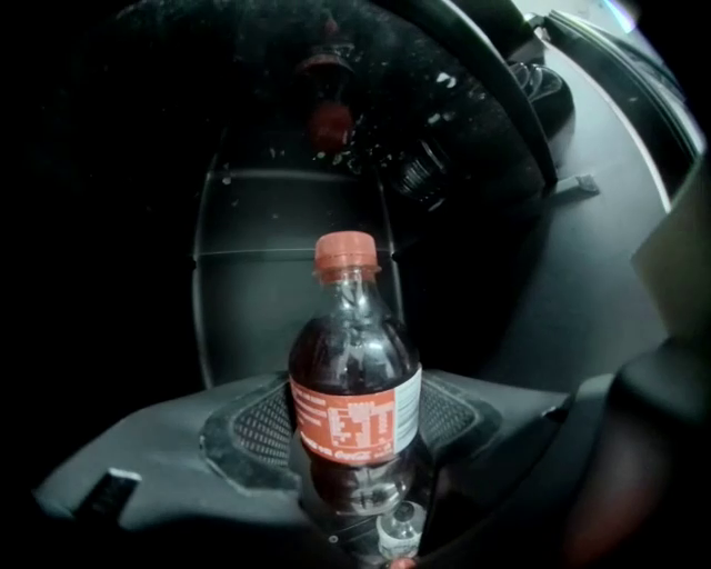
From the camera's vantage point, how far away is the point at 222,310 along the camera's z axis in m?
0.181

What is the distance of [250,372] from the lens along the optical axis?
181mm

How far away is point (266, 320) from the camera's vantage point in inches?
7.86

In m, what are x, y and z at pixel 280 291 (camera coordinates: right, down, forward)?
(-0.100, 0.010, 0.211)

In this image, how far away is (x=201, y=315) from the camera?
16.9cm

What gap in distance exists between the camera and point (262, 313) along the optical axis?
0.199 metres

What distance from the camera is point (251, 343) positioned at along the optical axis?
188 mm

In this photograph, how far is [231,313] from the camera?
0.606ft

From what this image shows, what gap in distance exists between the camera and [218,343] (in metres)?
0.173

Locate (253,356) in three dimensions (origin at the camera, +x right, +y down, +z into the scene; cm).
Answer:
(-13.2, 9.3, 18.7)

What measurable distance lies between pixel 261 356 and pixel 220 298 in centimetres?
9.2

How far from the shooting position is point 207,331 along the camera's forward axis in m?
0.169

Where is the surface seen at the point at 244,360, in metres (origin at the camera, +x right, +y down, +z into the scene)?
(-0.143, 0.098, 0.182)
